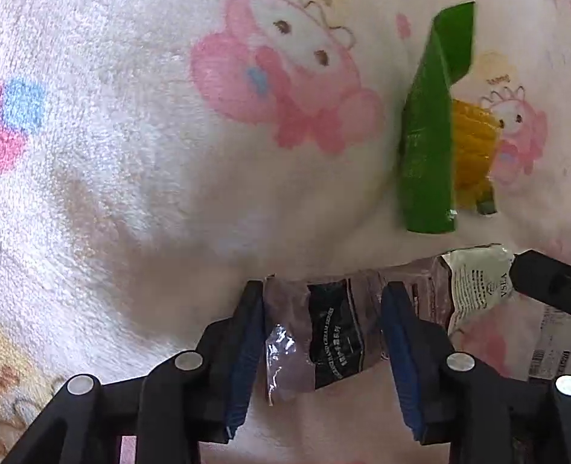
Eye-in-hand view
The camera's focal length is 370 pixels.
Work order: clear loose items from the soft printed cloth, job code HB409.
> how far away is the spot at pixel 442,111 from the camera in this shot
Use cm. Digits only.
14.0
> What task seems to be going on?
Picking up a shiny strip
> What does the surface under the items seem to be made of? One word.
Fabric
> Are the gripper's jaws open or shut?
The gripper's jaws are open.
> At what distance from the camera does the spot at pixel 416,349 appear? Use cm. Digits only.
8.4
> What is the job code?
The job code is HB409.
